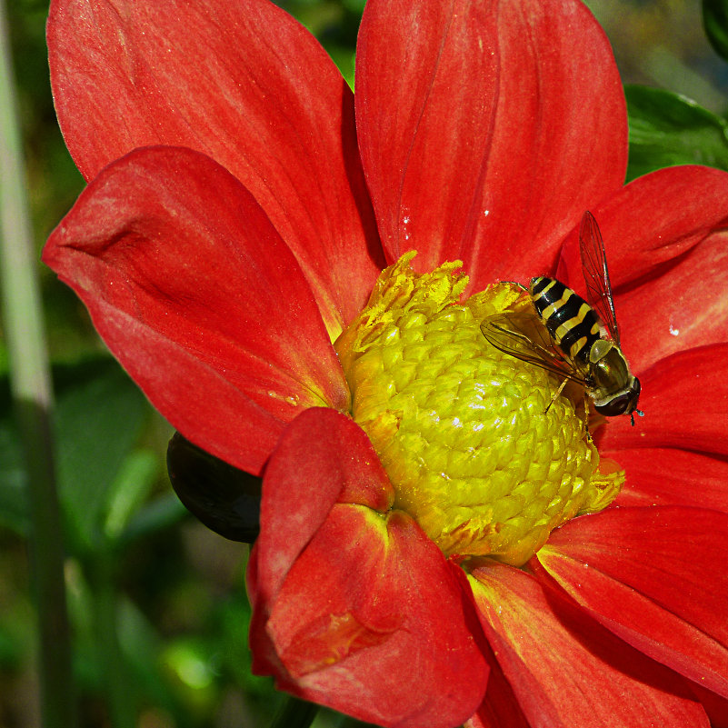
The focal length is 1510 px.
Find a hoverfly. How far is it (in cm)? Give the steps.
Location: (573, 333)
Edge pixels: (547, 277), (631, 423)
Apparent size = √((631 − 547)² + (423 − 277)²) = 168 px
Actual size ≈ 1.2 cm
Distance = focal length × actual size ÷ apparent size = 1510 × 1.2 ÷ 168 = 10.8 cm
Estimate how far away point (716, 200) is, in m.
0.108
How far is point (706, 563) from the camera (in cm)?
10.2
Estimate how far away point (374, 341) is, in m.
0.104
